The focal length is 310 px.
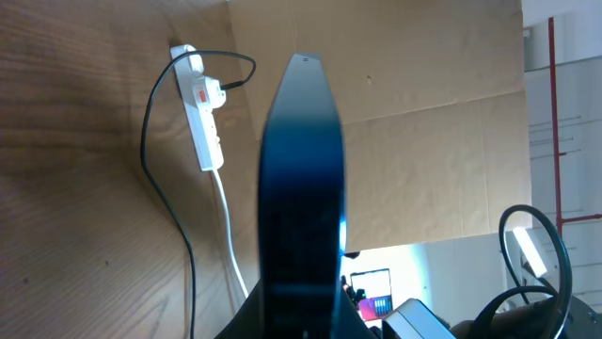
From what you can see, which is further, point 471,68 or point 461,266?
point 461,266

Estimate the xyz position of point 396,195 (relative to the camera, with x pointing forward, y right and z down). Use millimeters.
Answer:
(969, 295, 81)

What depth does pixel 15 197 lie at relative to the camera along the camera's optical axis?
0.215 m

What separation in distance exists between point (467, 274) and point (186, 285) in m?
3.479

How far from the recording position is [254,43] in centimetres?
91.0

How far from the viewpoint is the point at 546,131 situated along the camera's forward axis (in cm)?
299.0

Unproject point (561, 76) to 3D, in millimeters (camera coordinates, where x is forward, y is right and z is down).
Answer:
(2848, 2428, -877)

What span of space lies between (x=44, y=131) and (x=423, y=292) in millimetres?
3648

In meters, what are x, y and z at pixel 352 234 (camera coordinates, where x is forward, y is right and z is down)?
(1.011, 0.161, 0.215)

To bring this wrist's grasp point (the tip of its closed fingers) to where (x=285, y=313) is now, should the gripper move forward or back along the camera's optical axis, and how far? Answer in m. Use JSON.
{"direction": "back", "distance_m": 0.043}

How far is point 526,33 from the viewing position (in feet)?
9.423

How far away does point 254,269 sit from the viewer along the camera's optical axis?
0.727 meters

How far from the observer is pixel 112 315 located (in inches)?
11.12

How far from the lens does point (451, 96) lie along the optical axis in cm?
88.0

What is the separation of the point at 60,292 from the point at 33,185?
85 millimetres

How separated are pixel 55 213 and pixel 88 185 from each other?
0.142 feet

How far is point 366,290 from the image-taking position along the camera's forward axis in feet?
10.025

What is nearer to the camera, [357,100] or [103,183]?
[103,183]

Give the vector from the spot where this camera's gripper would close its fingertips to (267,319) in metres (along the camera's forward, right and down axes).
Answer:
(-0.038, -0.006, -0.006)

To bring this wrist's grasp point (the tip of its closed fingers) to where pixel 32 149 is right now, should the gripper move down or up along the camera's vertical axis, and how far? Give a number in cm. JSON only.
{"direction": "up", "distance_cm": 5.0}

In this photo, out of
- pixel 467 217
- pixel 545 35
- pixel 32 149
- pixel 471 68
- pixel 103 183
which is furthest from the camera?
pixel 545 35

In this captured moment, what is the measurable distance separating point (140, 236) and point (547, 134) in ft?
12.272

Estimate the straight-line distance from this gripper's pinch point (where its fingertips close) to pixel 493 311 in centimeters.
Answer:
20.5

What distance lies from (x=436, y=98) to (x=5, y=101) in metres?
0.915

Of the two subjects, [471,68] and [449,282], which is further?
[449,282]

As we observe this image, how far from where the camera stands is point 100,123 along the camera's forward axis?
0.309m

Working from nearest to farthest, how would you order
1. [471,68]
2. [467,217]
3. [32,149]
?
[32,149]
[471,68]
[467,217]
